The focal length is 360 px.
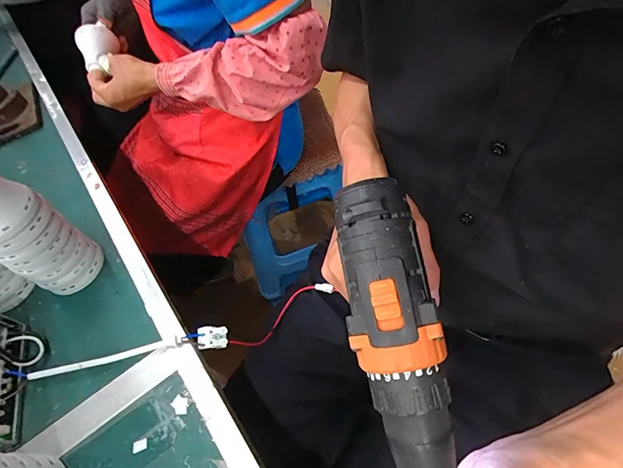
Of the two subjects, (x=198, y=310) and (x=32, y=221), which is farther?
(x=198, y=310)

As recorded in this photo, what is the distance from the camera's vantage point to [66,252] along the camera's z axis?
14.65 inches

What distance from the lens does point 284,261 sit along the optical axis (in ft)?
3.243

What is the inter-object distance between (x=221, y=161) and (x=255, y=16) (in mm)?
272

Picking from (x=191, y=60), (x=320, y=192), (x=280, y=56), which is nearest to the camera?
(x=280, y=56)

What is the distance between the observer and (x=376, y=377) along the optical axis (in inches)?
8.23

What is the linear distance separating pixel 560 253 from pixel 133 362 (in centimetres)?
37.1

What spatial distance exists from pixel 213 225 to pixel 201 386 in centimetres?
47.4

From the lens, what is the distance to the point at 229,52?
20.79 inches

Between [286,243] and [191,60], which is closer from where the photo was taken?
[191,60]

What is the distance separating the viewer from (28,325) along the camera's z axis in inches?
14.83

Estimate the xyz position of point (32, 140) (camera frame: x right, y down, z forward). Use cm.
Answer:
(-45.0, -15.0, 58.1)

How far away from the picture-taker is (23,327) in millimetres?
371

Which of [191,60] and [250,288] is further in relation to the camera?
[250,288]

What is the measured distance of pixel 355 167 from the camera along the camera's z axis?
320 millimetres

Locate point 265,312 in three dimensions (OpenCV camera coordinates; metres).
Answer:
(-0.139, 0.236, 1.087)

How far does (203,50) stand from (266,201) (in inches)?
13.64

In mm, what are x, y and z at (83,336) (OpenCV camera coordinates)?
(-232, 104, 367)

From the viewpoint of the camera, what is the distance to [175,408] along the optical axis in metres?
0.314

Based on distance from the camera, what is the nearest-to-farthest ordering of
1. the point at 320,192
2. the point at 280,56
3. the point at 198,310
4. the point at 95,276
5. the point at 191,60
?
1. the point at 95,276
2. the point at 280,56
3. the point at 191,60
4. the point at 320,192
5. the point at 198,310

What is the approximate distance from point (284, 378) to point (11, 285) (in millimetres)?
313

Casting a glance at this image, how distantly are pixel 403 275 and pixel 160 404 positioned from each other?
0.251m

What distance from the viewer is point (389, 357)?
200 millimetres
